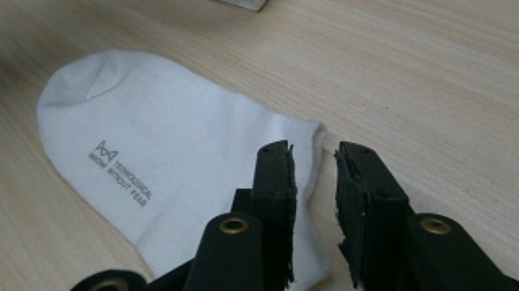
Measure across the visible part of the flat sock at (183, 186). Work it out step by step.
Actual size ~ 8.5 cm
Edges: (148, 267), (225, 90)
Size in pixels = sqrt((225 - 148)**2 + (267 - 90)**2) = 193 px
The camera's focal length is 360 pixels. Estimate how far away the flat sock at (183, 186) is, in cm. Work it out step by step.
Distance from the camera = focal length * actual size / size in pixels = 360 * 8.5 / 193 = 15.9 cm
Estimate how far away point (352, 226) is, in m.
0.08
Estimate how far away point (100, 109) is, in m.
0.18
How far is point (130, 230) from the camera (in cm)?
15.0
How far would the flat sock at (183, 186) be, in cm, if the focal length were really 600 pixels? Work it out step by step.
Distance from the camera = focal length * actual size / size in pixels = 600 * 8.5 / 193 = 26.4 cm
